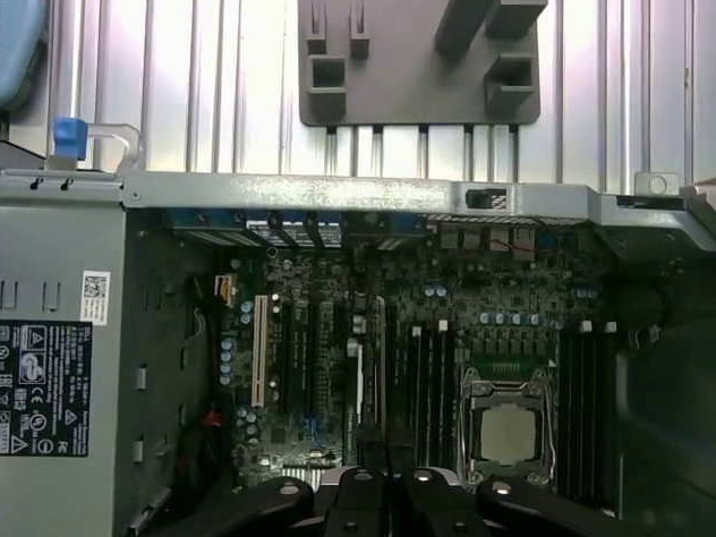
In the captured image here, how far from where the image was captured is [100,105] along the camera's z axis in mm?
382

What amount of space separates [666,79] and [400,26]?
243 mm

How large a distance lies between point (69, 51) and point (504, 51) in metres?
0.375

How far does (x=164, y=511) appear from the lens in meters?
0.256

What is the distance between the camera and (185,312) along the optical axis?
299 millimetres

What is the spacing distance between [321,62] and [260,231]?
0.160 meters

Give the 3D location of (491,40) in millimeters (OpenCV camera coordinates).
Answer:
(115, -198, 388)

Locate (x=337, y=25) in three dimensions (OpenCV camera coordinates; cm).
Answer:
(-1.8, -20.8, 38.4)

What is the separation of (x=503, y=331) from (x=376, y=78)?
0.237 m

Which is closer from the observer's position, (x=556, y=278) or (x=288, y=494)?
(x=288, y=494)

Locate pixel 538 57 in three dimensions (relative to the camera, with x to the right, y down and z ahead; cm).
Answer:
(16.0, -18.7, 39.8)

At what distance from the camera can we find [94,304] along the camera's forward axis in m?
0.211

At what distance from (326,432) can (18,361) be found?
217 millimetres

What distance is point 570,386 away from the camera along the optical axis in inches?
14.29

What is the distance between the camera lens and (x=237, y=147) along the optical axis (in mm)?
384

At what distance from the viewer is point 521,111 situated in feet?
1.271

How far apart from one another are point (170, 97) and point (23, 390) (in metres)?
0.270

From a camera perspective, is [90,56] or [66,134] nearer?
[66,134]

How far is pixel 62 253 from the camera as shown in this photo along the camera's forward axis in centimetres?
21.1

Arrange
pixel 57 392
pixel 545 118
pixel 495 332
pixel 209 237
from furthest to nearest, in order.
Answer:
pixel 545 118 → pixel 495 332 → pixel 209 237 → pixel 57 392

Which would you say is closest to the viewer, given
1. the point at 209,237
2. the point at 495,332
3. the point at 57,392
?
the point at 57,392

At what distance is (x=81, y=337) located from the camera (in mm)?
210

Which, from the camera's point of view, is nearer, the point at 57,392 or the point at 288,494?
the point at 288,494
